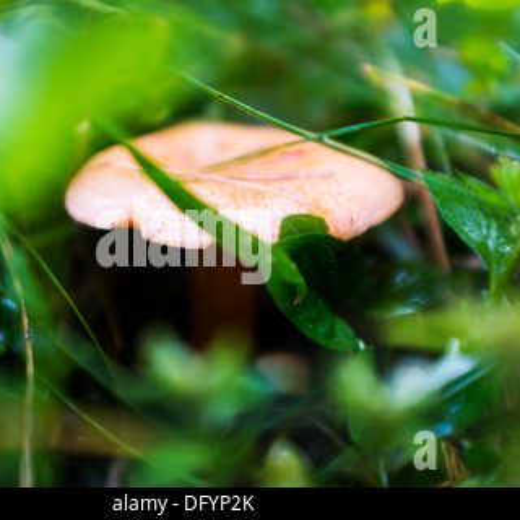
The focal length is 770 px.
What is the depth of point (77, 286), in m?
0.21
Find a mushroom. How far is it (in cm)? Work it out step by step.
Location: (231, 187)
Endpoints: (69, 190), (400, 187)
Size in pixels = √((400 - 69)² + (190 - 187)²) = 331 px
Physical size ≈ 7.5 cm
Distance = focal length × physical size / size in pixels = 770 × 7.5 / 331 = 17.4 cm
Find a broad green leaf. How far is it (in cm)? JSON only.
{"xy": [301, 225], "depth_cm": 15.6}
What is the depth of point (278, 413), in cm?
18.1
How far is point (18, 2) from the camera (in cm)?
17.6
